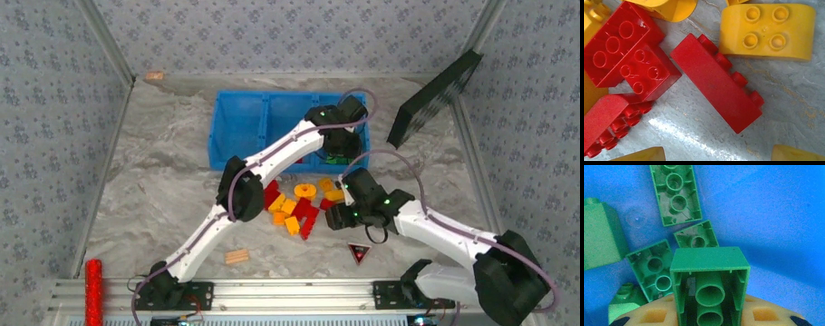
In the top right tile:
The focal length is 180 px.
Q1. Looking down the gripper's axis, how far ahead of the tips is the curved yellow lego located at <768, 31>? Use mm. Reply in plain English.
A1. The gripper's remaining advance to be level with the curved yellow lego located at <768, 31> is 41 millimetres.

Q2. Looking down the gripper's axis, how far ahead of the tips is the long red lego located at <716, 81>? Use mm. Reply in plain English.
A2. The gripper's remaining advance to be level with the long red lego located at <716, 81> is 24 millimetres.

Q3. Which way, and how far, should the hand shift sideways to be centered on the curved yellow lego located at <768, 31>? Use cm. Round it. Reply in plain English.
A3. The left-right offset of the curved yellow lego located at <768, 31> with respect to the end effector is 3 centimetres right.

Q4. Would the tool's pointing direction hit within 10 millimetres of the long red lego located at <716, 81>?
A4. No.

